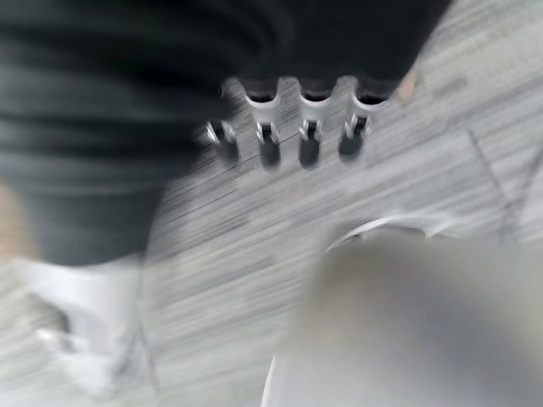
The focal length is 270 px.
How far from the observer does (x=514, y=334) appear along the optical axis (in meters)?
0.15

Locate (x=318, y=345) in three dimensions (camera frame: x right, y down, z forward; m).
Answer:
(0.044, 0.094, 0.195)

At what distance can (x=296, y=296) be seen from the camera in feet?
2.01

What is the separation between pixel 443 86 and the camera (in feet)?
1.76

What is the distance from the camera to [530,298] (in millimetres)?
169

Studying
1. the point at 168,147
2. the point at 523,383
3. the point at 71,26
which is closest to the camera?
the point at 71,26

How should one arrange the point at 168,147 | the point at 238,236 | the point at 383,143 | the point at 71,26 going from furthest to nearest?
the point at 238,236 > the point at 383,143 > the point at 168,147 > the point at 71,26

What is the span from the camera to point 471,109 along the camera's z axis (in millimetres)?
512

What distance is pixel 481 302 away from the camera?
17.2 cm

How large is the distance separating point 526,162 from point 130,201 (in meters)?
0.66

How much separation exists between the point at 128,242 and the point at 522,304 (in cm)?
23.0

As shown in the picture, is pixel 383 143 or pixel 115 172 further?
pixel 383 143

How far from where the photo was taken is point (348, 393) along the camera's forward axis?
6.58 inches

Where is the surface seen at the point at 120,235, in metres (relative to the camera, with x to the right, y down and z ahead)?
(-0.049, 0.007, 0.096)

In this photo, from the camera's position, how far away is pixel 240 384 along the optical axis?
645 millimetres

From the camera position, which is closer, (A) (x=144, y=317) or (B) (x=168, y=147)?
(B) (x=168, y=147)

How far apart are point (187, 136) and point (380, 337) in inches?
7.21

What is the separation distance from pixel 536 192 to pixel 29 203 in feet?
2.24

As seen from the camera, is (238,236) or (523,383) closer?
(523,383)

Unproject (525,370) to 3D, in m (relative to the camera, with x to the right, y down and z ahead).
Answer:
(0.149, 0.086, 0.144)

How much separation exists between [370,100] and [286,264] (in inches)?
20.98

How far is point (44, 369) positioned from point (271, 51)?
3.969ft

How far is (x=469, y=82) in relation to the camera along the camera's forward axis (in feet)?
1.70
